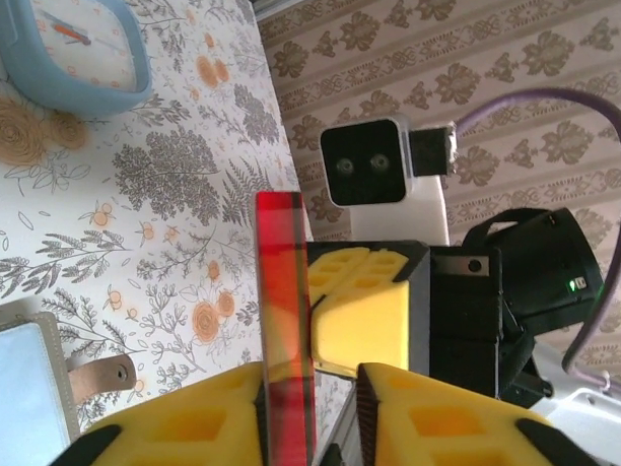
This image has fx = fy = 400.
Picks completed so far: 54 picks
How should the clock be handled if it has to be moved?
Grip its frame gently, avoiding the face
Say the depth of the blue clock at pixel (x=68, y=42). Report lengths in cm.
26.4 cm
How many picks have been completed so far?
So far, 54 picks have been completed.
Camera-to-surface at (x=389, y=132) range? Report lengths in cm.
18.4 cm
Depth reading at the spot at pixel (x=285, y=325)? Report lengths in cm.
8.3 cm
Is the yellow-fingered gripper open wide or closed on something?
Closed on something
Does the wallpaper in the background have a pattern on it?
Yes, the wallpaper is patterned.
